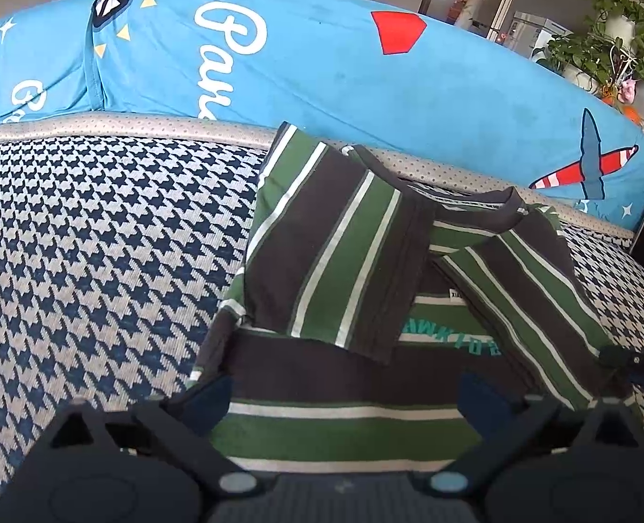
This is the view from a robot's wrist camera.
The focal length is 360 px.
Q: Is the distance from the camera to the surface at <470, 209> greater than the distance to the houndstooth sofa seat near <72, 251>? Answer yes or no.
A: yes
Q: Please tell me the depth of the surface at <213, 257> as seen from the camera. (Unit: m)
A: roughly 0.245 meters
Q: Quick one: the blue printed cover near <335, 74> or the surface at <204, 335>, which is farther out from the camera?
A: the blue printed cover near <335, 74>
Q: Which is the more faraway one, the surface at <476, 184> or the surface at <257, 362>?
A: the surface at <476, 184>
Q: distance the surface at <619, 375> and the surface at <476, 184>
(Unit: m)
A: roughly 0.251 meters
